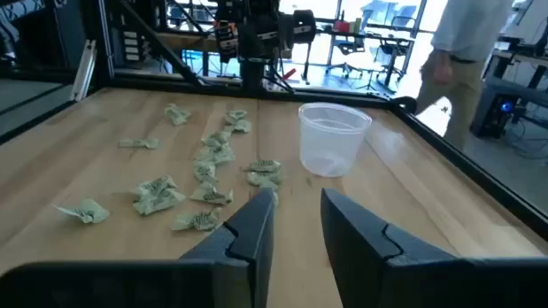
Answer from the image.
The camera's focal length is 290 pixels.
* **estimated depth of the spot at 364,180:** 43 centimetres
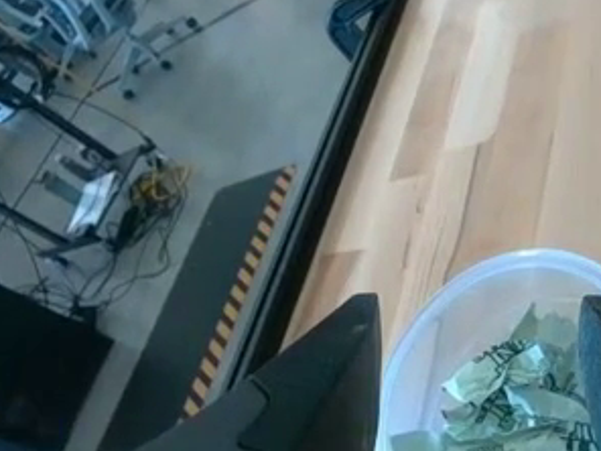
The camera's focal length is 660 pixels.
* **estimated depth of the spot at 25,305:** 254 centimetres
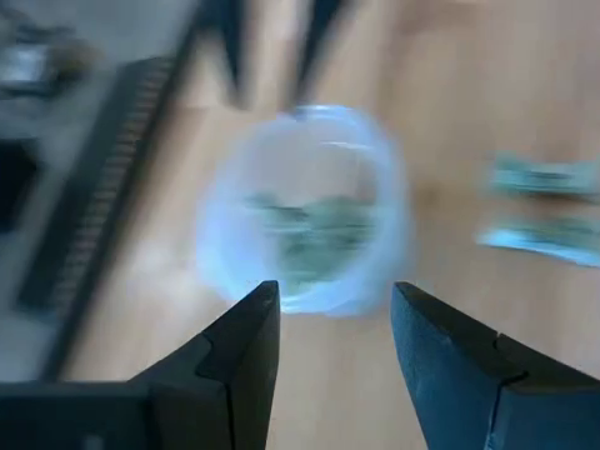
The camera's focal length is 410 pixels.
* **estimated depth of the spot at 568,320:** 19 centimetres
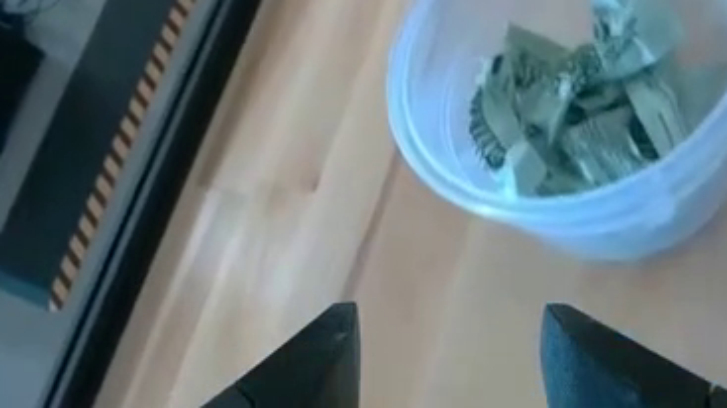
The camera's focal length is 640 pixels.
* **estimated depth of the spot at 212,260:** 34 centimetres
